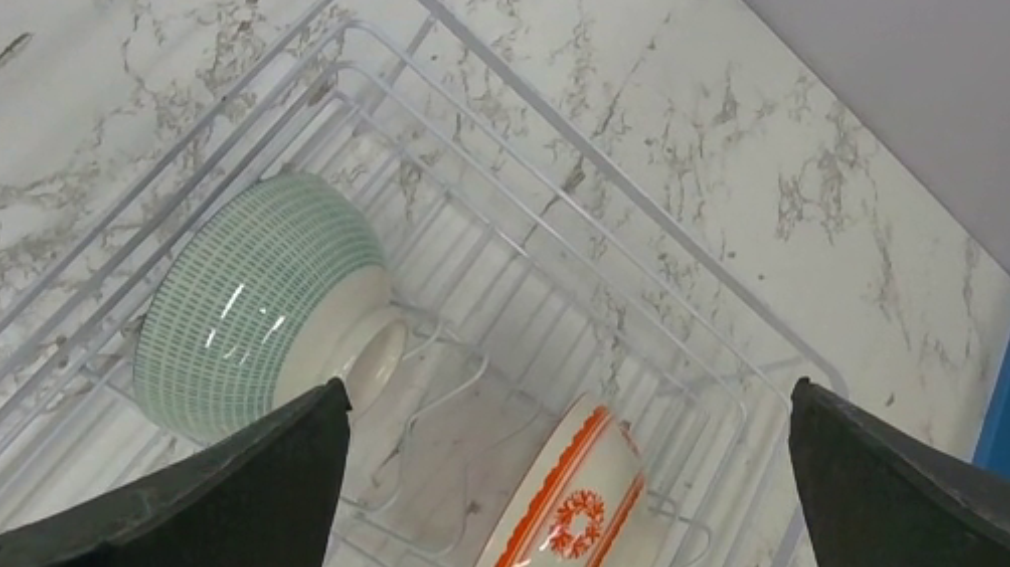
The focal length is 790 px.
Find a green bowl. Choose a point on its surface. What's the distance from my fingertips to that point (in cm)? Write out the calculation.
Where the fingertips would meet: pixel (565, 405), depth ≈ 14.9 cm
Green bowl: pixel (258, 324), depth ≈ 26.1 cm
Ahead = object depth - fingertip depth = 26.1 - 14.9 = 11.2 cm
Right of the fingertips ≈ -10.4 cm
Down from the fingertips ≈ -1.1 cm
Distance = √(ahead² + right² + down²) = √(11.2² + (-10.4)² + (-1.1)²) = 15.3 cm
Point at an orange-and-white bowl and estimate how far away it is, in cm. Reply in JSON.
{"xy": [558, 523], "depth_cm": 29.4}
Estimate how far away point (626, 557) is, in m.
0.313
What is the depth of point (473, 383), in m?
0.421
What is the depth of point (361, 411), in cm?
31.1
